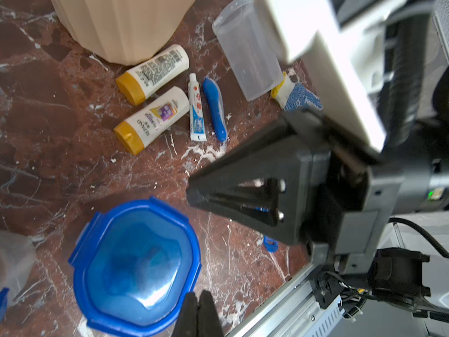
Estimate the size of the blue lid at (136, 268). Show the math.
Actual size ≈ 8.4 cm
Edges: (116, 207), (158, 332)
Apparent size = sqrt((158 - 116)^2 + (332 - 207)^2) = 132 px
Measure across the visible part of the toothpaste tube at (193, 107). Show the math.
Actual size ≈ 10.4 cm
Edges: (189, 75), (198, 141)
Apparent size = sqrt((198 - 189)^2 + (141 - 75)^2) = 67 px
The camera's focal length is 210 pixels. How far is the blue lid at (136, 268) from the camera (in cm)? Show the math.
Depth = focal length * actual size / apparent size = 210 * 8.4 / 132 = 13.4 cm
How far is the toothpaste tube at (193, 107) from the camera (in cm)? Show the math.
Depth = focal length * actual size / apparent size = 210 * 10.4 / 67 = 32.6 cm
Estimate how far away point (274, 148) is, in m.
0.123
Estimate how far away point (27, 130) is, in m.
0.244
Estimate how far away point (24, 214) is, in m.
0.232
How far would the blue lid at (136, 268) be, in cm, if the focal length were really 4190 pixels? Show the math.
Depth = focal length * actual size / apparent size = 4190 * 8.4 / 132 = 266.6 cm
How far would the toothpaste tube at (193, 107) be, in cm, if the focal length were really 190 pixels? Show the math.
Depth = focal length * actual size / apparent size = 190 * 10.4 / 67 = 29.5 cm
